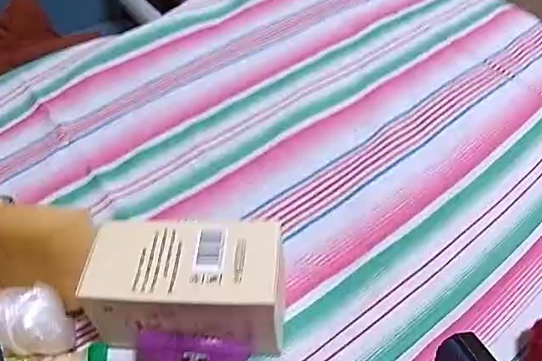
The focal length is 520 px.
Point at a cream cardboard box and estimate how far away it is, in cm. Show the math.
Position in the image: (212, 278)
Edge pixels: (78, 286), (283, 288)
Span in the image = sqrt((283 - 78)^2 + (288 - 286)^2) = 205 px
Physical span ≈ 10.0 cm
Distance from the camera = focal length * physical span / span in the image = 520 * 10.0 / 205 = 25.4 cm
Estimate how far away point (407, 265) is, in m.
0.28
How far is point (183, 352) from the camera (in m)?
0.24
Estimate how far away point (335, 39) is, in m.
0.46
